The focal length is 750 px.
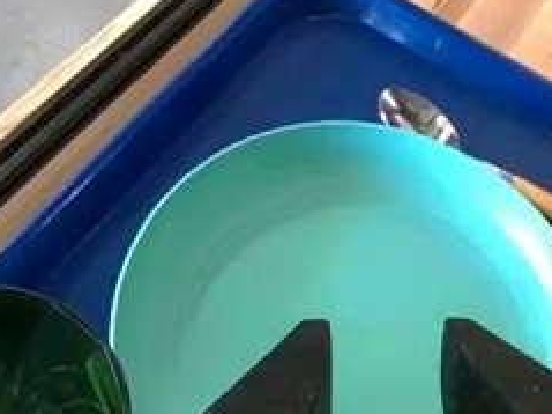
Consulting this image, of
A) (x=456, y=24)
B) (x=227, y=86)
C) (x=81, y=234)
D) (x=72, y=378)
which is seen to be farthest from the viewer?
(x=456, y=24)

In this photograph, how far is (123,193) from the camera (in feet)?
1.44

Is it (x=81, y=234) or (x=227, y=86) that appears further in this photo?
(x=227, y=86)

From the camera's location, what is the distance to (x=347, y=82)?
0.51 metres

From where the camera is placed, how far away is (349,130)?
0.44m

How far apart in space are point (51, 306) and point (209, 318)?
17.1 cm

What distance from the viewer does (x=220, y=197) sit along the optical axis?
0.42 m

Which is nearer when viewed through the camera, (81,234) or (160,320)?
(160,320)

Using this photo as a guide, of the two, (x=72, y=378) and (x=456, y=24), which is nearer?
(x=72, y=378)

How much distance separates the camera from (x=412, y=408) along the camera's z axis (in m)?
0.39

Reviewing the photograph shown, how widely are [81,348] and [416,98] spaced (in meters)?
0.32

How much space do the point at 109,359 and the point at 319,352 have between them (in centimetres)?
14.9

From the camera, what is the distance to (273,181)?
434 millimetres

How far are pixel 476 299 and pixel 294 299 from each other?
105 mm

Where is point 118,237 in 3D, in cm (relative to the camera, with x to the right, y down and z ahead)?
(-8.7, 1.7, 42.8)

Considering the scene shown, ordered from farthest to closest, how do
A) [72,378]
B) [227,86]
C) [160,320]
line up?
[227,86] > [160,320] > [72,378]

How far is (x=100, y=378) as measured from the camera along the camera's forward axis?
9.70 inches

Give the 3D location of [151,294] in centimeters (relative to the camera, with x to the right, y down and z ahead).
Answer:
(-6.3, 4.5, 38.6)

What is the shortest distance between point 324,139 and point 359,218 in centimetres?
5.0

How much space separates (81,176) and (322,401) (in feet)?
1.17

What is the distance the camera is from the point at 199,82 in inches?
18.53

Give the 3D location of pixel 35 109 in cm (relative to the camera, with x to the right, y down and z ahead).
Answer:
(-14.0, -5.7, 45.2)

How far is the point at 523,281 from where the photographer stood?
41.9 cm
